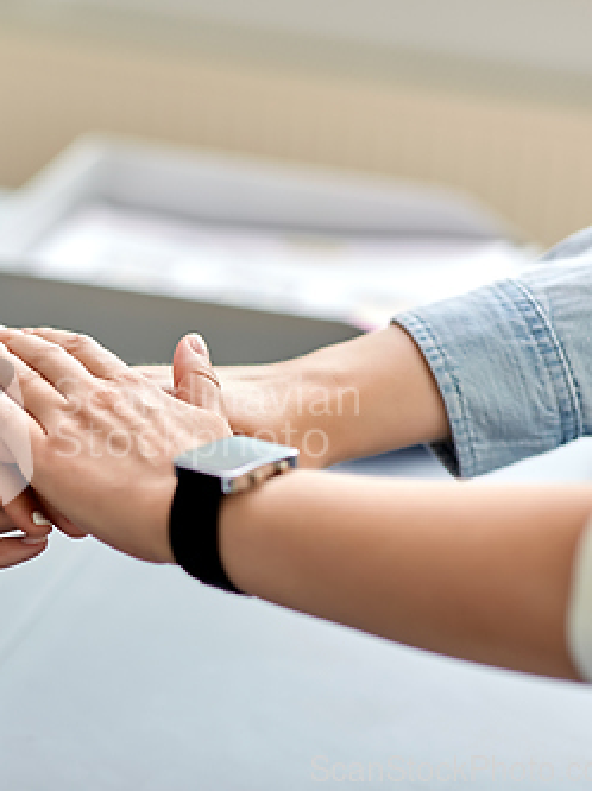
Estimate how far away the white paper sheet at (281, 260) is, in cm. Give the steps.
Opposite edges: (48, 232), (505, 276)
True span: about 33.1 cm
Span in the image = sqrt((505 - 48)^2 + (276 - 232)^2) = 459 px
Focal length: about 2630 px
Distance = focal length * true span / span in the image = 2630 * 33.1 / 459 = 189.7 cm
